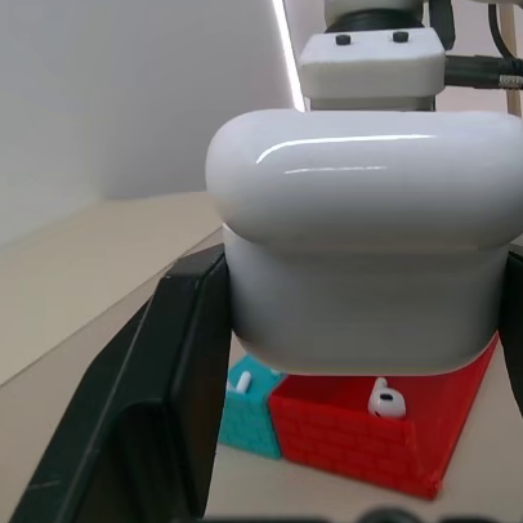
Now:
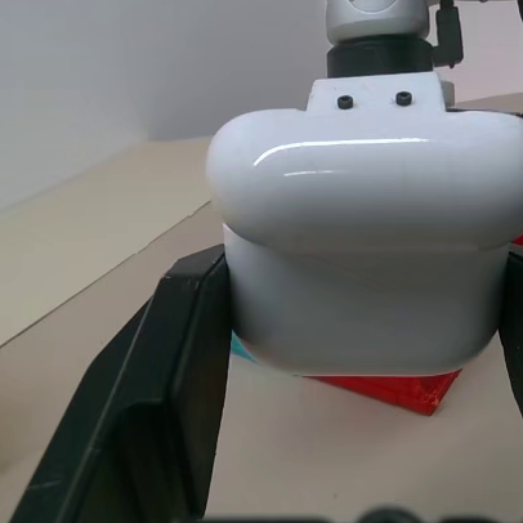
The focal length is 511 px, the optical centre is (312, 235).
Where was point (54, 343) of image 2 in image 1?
out of view
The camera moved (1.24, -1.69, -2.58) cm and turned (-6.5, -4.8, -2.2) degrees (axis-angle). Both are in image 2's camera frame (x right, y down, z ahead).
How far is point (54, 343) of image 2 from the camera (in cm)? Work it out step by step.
In image 1: out of view, so can't triangulate
Estimated depth ≈ 33.4 cm
